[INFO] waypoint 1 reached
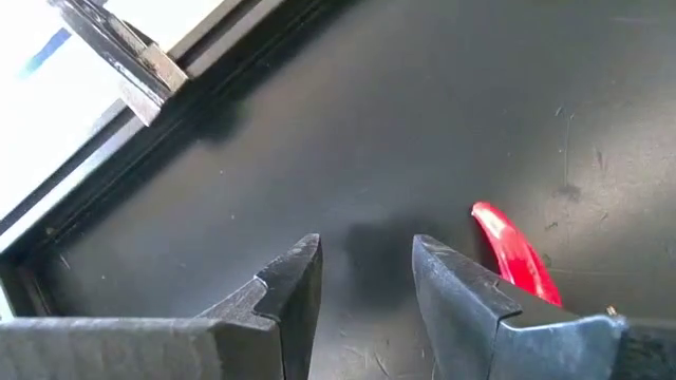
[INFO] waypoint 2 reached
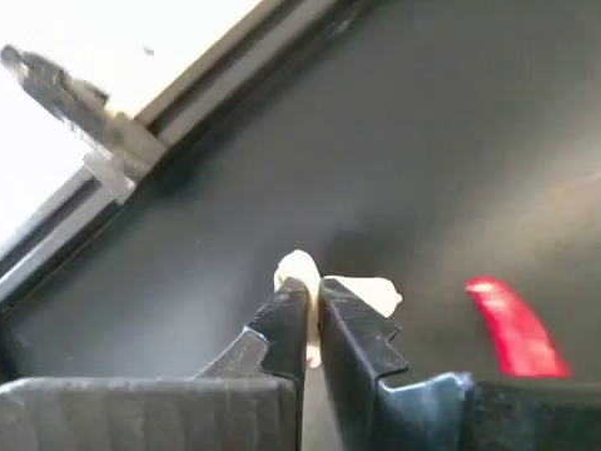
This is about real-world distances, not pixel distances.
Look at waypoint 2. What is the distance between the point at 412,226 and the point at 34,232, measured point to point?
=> 14.0 centimeters.
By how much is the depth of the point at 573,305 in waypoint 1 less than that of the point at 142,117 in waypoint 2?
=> 2.9 centimeters.
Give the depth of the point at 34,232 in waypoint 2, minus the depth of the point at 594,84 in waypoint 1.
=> 3.1 centimeters.
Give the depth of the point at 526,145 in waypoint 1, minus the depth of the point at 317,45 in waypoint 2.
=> -3.5 centimeters.
